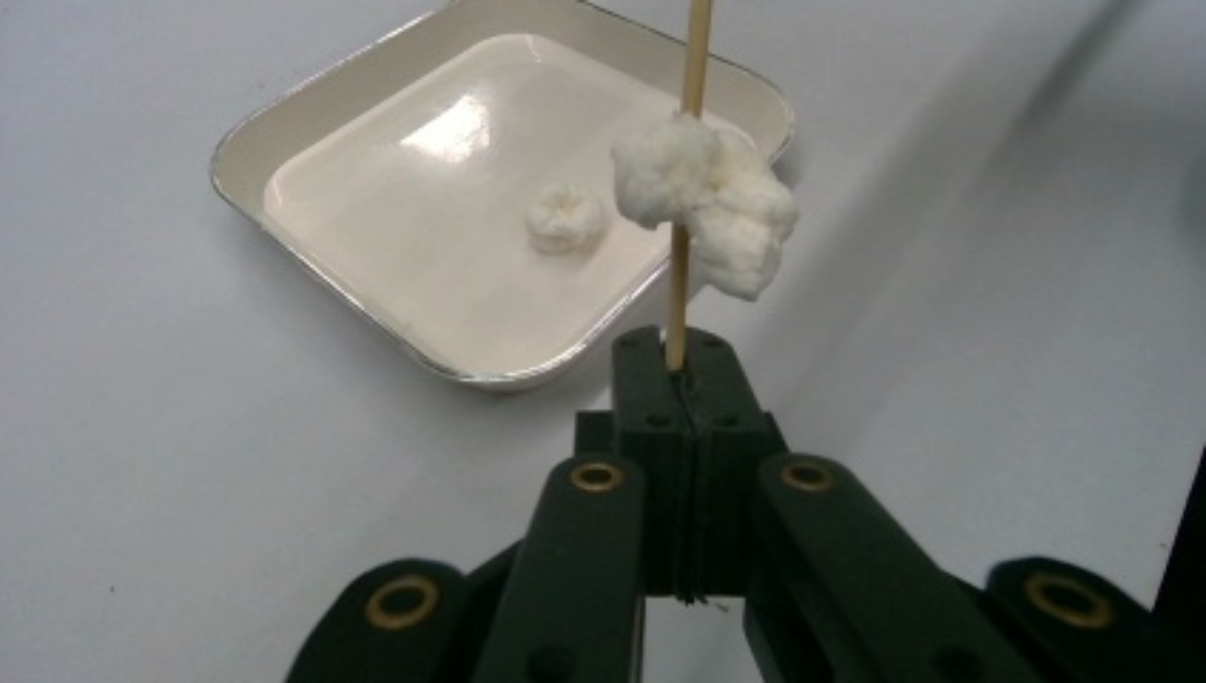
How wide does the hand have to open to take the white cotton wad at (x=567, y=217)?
2.3cm
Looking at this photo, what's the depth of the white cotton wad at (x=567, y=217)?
18.5cm
